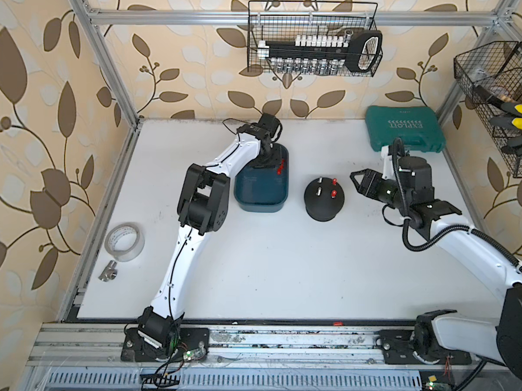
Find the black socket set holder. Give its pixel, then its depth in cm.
(362, 50), 85.3 cm
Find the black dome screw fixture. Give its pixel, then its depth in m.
(317, 213), 0.940 m
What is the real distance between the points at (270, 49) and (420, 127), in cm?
63.6
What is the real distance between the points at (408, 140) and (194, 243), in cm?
83.4
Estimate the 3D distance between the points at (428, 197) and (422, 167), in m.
0.066
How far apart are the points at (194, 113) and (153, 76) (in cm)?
20.5
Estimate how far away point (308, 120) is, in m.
1.253
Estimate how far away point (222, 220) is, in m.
0.698
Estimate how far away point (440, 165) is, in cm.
110.6
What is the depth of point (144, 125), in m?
1.228
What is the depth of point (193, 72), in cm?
110.1
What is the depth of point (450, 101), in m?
1.158
